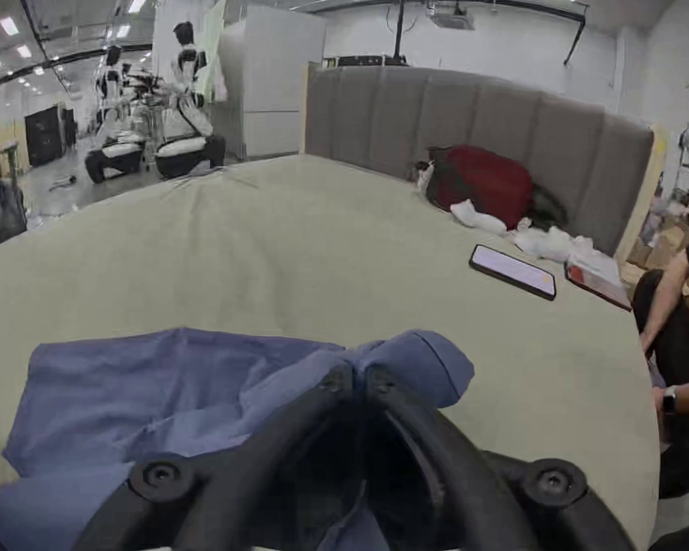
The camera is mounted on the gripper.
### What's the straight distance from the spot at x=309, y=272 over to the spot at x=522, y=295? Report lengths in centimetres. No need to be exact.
31 centimetres.

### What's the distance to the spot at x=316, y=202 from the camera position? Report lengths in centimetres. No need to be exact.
57 centimetres.

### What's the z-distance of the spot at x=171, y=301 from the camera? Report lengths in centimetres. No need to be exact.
28 centimetres.

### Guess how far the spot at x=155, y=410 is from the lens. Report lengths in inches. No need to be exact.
7 inches.

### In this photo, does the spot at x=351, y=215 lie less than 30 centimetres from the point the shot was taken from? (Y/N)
N.

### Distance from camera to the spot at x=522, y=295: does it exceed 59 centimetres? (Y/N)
N.

